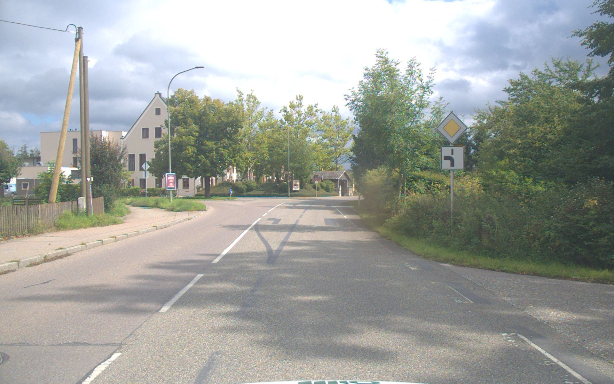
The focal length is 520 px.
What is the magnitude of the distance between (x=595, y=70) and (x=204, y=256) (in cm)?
2226

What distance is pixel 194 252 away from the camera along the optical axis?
12.4 m

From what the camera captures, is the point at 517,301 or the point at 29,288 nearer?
the point at 517,301

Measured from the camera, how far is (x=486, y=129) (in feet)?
82.1

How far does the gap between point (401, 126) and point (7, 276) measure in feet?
43.9

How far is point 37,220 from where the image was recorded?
50.4 feet

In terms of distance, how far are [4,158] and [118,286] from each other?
29.0 metres

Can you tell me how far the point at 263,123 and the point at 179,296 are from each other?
222 ft

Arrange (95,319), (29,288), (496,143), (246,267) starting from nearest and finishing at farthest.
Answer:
(95,319)
(29,288)
(246,267)
(496,143)

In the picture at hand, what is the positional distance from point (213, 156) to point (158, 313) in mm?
47341

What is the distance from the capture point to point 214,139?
54811 mm

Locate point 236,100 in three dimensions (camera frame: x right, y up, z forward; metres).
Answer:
(-11.14, 12.40, 75.77)

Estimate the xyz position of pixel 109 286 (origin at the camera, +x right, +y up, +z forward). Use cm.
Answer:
(-317, -147, 810)

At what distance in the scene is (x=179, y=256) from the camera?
38.6ft

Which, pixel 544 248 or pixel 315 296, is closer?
pixel 315 296

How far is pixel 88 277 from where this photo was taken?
8.74 metres

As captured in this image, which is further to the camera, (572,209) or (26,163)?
(26,163)

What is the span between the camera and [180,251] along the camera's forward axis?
12703 mm

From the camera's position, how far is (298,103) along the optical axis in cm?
7853

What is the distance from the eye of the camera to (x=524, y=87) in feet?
82.4

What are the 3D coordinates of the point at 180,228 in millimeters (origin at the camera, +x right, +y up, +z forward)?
(-5028, -1445, 19674)

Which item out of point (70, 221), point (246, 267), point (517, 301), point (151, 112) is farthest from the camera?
point (151, 112)

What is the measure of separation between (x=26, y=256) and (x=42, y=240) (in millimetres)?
3876
